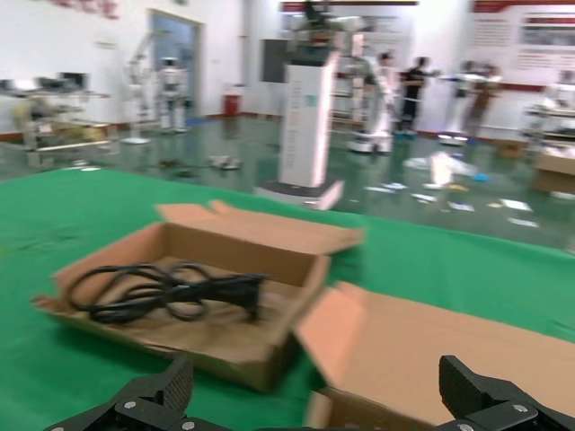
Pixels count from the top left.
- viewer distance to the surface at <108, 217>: 0.6 m
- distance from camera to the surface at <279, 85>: 6.9 m
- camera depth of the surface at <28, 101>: 4.2 m
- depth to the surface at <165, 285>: 0.4 m
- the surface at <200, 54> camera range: 6.5 m
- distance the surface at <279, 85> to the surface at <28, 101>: 4.2 m
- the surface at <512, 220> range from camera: 3.2 m
